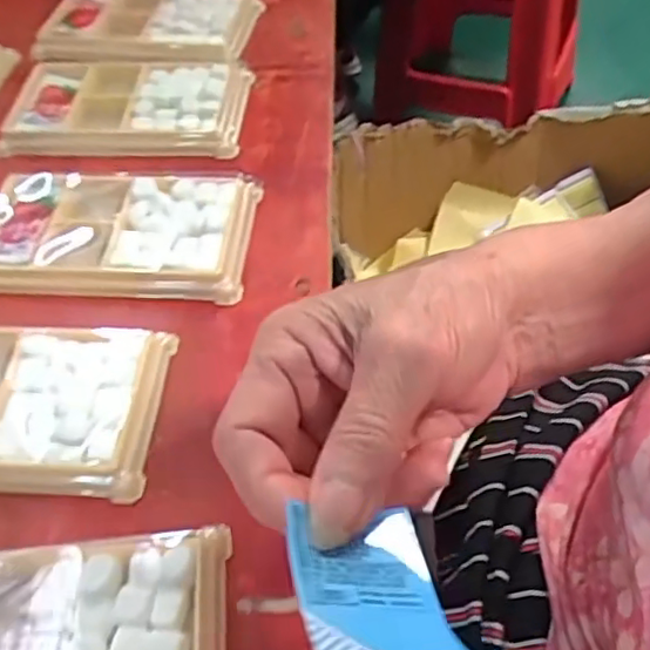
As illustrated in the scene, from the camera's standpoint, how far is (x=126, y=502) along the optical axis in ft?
0.93

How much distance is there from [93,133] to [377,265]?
0.79 metres

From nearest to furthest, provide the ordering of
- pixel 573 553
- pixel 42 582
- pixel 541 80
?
pixel 42 582
pixel 573 553
pixel 541 80

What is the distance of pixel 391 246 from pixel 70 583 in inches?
37.35

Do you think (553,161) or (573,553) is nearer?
(573,553)

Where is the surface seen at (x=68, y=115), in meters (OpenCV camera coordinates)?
(-0.146, -0.119, 0.422)

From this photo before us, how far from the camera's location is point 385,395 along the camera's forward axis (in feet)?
0.66

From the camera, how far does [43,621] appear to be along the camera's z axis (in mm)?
244

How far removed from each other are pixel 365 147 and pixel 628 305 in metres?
0.77

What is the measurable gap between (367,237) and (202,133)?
2.422 ft

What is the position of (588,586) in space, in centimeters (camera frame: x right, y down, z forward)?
(11.0, 10.9, 30.1)

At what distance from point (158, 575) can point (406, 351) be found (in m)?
0.12

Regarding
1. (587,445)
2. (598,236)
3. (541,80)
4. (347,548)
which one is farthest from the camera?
(541,80)

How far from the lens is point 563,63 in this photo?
1.42 m

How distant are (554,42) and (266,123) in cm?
112.6

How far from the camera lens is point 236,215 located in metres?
0.37

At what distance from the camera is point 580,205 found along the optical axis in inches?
45.81

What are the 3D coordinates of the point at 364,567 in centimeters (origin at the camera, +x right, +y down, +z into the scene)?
(1.0, 6.3, 18.8)

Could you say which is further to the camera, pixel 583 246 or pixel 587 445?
pixel 587 445

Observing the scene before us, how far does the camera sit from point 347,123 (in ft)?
4.79

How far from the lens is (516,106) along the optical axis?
1.36 meters

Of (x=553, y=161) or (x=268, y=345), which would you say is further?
(x=553, y=161)

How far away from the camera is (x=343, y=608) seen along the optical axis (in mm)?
172
